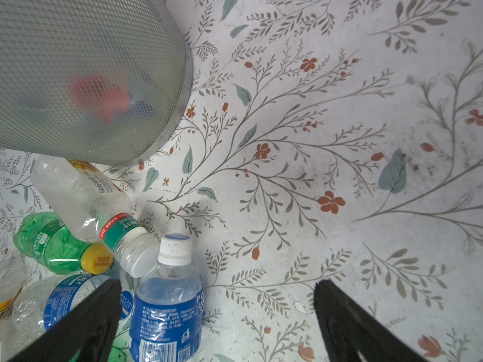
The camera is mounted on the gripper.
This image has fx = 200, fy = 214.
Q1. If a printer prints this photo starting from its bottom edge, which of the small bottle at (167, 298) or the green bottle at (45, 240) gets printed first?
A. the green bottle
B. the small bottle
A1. B

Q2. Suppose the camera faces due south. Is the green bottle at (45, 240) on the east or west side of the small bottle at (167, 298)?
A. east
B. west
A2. A

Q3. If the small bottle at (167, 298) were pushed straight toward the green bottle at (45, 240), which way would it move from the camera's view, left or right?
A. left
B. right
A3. A

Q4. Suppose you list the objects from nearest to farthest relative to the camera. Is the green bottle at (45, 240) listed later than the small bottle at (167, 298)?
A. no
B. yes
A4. B

